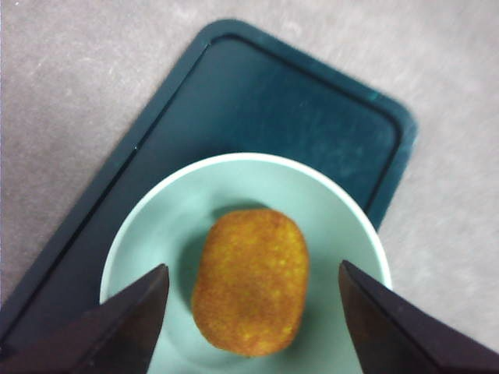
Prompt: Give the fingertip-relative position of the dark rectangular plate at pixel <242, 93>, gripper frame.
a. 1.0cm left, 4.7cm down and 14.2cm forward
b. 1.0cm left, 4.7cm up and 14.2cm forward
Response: b. 1.0cm left, 4.7cm up and 14.2cm forward

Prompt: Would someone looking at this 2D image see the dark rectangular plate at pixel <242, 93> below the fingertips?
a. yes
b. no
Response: b. no

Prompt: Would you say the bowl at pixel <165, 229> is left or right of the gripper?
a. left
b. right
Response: a. left

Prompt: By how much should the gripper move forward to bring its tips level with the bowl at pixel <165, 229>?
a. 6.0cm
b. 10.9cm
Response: a. 6.0cm

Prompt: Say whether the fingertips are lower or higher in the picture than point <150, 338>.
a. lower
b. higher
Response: b. higher

